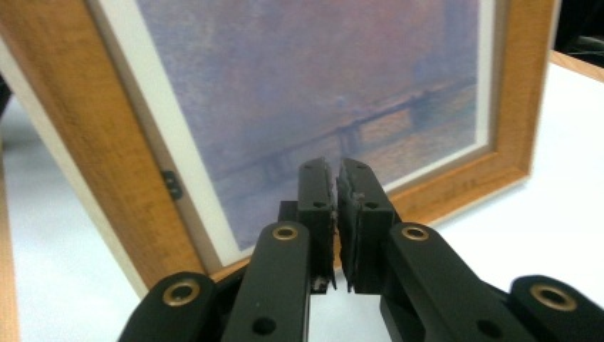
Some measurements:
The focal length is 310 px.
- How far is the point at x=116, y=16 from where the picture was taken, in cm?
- I'd say 10.4 cm.
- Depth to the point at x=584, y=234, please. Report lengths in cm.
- It's roughly 19.6 cm from the lens.
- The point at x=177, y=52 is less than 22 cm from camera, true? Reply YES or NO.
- YES
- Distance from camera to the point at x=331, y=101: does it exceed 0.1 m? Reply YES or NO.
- YES
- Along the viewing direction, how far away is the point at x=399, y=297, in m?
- Depth: 0.068 m.
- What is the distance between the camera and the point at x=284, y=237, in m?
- That's 0.071 m.
